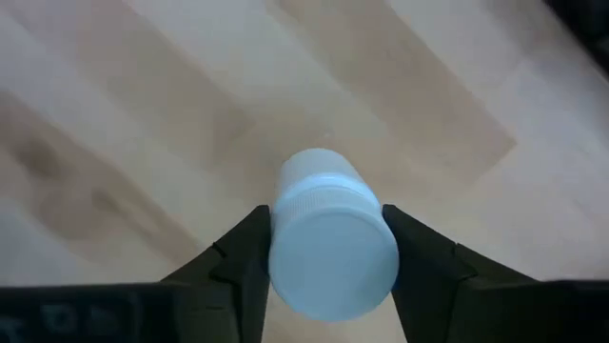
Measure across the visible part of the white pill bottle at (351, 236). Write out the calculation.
Physical span ≈ 3.3 cm
Endpoints: (274, 231), (395, 240)
Span in the image = sqrt((395 - 274)^2 + (240 - 231)^2) = 121 px
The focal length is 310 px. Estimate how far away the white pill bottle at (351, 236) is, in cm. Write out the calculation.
Depth = focal length * physical span / span in the image = 310 * 3.3 / 121 = 8.5 cm
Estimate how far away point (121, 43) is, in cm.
15.7
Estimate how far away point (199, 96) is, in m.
0.163
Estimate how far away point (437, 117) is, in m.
0.165
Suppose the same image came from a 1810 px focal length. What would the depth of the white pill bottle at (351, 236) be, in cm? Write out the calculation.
Depth = focal length * physical span / span in the image = 1810 * 3.3 / 121 = 49.4 cm
